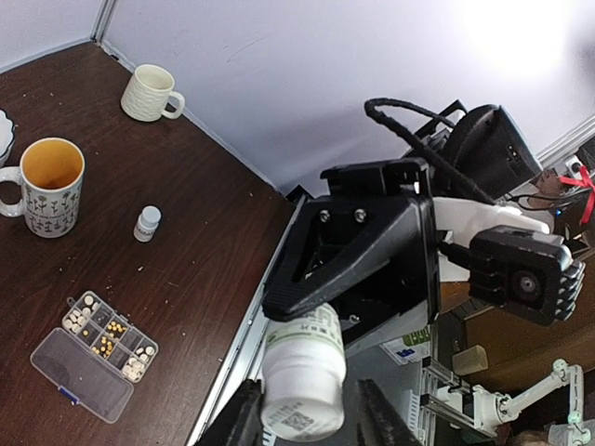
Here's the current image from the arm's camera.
Report the depth value at pixel 130,172. Measure in m.
0.496 m
Report the depth value at pixel 503,368. Measure in m.
1.991 m
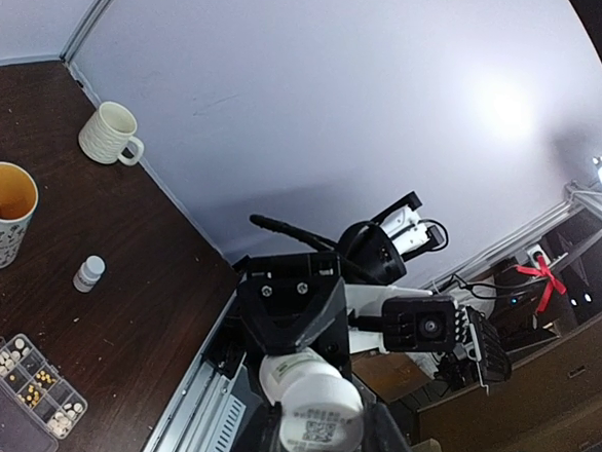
Report the depth value at pixel 383,187. Measure in m.
0.696 m
Report the depth value at pixel 52,303. Measure in m.
0.392 m
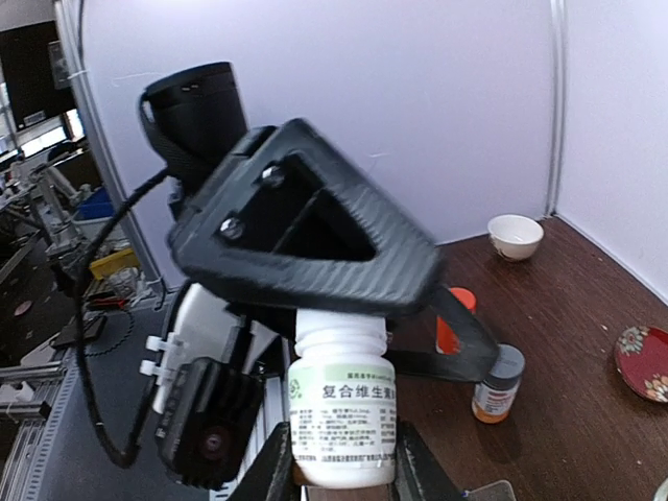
Report the depth value at pixel 406,125. Measure in m.
0.690 m
Report the depth value at pixel 378,391. Measure in m.
0.079 m
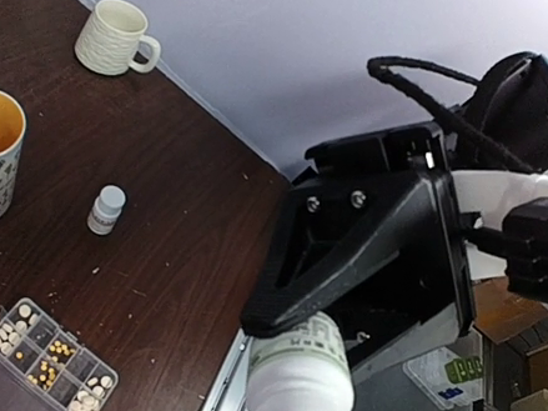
Report the depth value at pixel 440,89. Measure in m.
0.616 m
Report the depth value at pixel 225,50. Measure in m.
0.710 m
